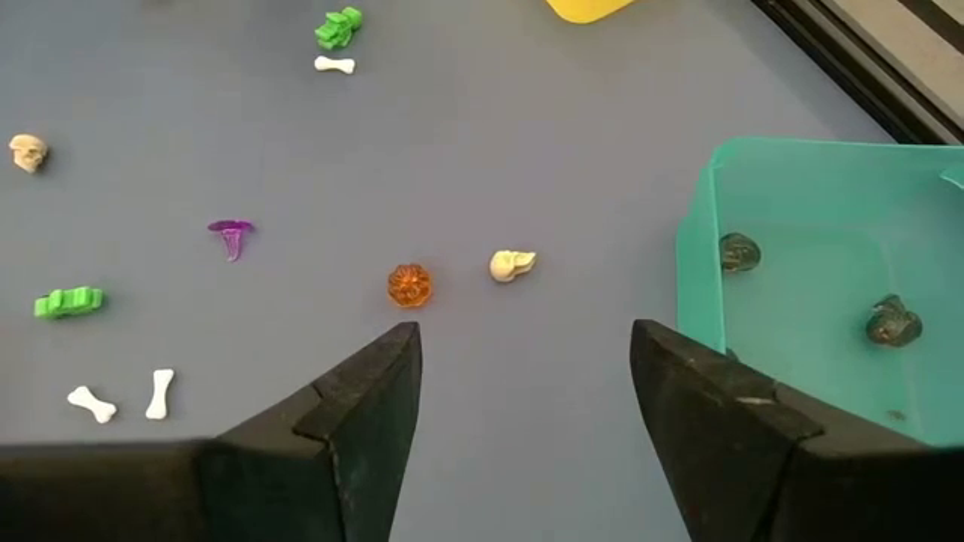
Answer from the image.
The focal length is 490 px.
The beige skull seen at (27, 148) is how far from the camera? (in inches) 11.6 in
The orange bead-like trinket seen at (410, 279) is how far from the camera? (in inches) 10.2 in
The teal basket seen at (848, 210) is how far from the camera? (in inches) 9.9 in
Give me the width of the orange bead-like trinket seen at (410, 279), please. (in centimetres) 2.3 cm
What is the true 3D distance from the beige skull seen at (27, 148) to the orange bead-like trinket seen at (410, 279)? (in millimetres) 251 mm
